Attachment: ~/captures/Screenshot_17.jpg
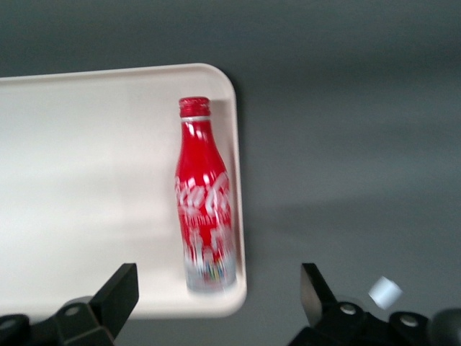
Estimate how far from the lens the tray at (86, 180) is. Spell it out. Twelve inches
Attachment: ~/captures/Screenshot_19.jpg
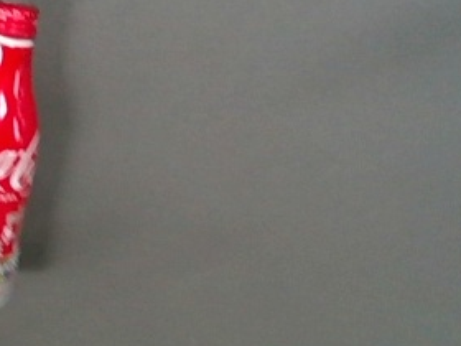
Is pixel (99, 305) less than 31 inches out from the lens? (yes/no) Yes
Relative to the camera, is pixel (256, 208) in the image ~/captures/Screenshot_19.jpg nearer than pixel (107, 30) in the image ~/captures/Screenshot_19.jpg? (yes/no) No
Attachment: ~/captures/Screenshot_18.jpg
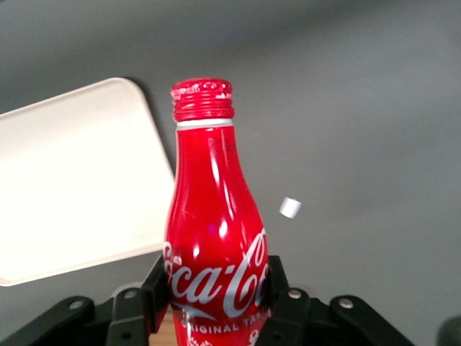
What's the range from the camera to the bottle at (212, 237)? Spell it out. Five inches
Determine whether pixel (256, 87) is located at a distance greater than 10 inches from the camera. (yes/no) Yes
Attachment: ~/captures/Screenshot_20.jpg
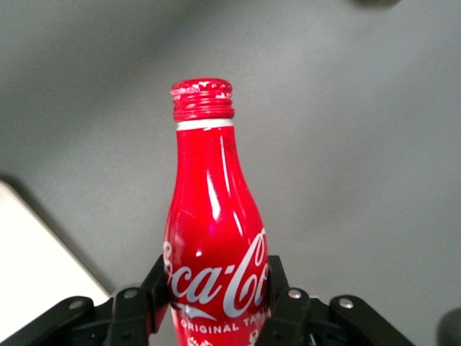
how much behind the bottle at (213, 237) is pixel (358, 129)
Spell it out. Nine inches
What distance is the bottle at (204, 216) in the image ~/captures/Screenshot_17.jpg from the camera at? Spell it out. Ten inches
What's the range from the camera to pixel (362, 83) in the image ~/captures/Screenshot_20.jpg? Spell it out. Thirteen inches
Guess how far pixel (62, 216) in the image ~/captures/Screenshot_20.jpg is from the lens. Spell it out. Fourteen inches
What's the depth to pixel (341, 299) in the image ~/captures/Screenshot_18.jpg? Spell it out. Four inches
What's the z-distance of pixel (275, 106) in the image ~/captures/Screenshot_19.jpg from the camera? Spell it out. Sixteen inches
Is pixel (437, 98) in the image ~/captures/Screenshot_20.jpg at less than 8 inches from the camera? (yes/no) No
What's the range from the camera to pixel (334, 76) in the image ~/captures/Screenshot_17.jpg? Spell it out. Eleven inches
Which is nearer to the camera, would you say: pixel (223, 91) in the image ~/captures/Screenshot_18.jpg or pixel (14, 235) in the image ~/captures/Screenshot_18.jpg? Pixel (223, 91) in the image ~/captures/Screenshot_18.jpg
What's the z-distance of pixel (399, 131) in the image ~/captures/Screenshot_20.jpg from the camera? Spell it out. Fourteen inches
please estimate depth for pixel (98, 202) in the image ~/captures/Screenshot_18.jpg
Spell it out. Seventeen inches
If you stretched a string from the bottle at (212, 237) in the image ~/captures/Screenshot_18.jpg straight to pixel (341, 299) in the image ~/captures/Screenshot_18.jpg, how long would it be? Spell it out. Two inches
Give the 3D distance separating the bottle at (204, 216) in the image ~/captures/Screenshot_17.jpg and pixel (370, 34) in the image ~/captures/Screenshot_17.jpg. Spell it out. Nine inches
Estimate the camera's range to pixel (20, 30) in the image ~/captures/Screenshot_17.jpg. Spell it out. Eleven inches
